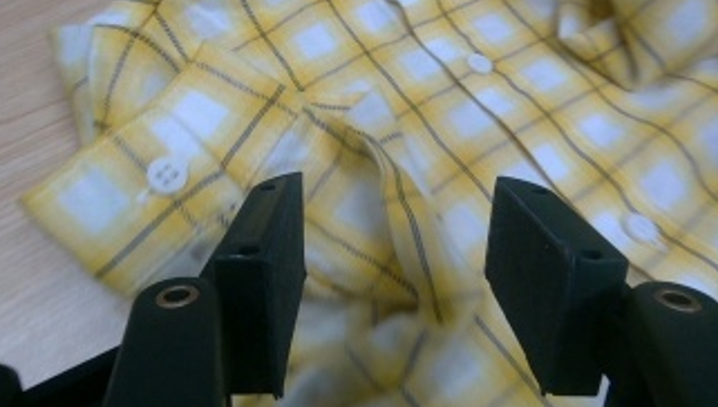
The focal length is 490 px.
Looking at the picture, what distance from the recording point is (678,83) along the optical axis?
0.18 metres

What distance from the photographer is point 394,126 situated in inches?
6.64

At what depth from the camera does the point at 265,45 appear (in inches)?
7.07

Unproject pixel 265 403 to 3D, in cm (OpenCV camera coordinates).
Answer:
(-2.4, 5.1, 12.4)

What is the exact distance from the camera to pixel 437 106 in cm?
17.4

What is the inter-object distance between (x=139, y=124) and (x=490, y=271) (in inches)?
3.88

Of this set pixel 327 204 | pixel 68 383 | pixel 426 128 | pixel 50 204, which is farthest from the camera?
pixel 426 128

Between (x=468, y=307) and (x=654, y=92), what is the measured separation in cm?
11.5

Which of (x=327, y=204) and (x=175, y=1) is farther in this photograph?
(x=175, y=1)

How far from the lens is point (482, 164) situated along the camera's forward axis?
164mm

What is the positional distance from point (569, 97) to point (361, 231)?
9.9 centimetres

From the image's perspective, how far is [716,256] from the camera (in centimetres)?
15.5

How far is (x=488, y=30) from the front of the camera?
192 millimetres

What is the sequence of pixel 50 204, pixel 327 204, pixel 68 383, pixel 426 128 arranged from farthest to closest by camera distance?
pixel 426 128 → pixel 327 204 → pixel 50 204 → pixel 68 383

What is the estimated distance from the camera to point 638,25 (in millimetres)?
176

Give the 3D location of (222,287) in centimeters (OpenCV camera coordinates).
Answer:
(-2.1, 1.3, 7.5)

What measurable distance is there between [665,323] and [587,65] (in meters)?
0.15

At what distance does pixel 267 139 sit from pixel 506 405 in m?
0.10

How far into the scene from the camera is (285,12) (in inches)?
7.35

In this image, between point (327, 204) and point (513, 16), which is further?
point (513, 16)

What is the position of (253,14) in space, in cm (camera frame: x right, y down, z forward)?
(-4.0, -7.2, 18.4)

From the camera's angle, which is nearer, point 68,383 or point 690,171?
point 68,383
